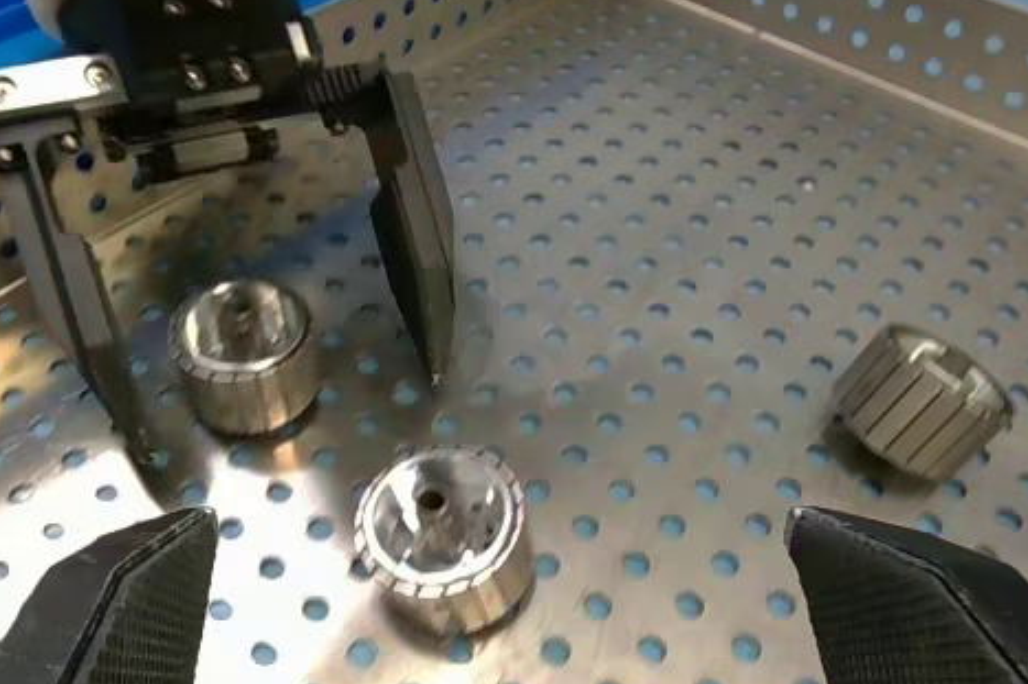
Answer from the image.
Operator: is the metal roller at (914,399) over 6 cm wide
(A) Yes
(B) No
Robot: B
